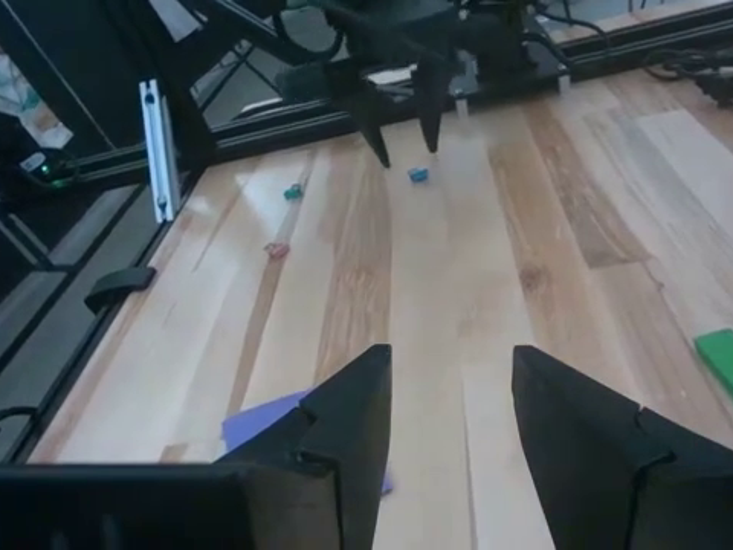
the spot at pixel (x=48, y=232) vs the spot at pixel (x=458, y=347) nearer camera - The spot at pixel (x=458, y=347).
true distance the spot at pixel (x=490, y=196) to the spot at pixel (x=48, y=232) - 2.699 meters.
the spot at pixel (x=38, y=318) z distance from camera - 2.153 meters.
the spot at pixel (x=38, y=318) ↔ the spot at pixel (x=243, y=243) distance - 2.118 meters.
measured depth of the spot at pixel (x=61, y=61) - 2.596 meters.
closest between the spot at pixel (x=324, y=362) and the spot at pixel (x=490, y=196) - The spot at pixel (x=324, y=362).
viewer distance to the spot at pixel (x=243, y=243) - 0.450 meters.
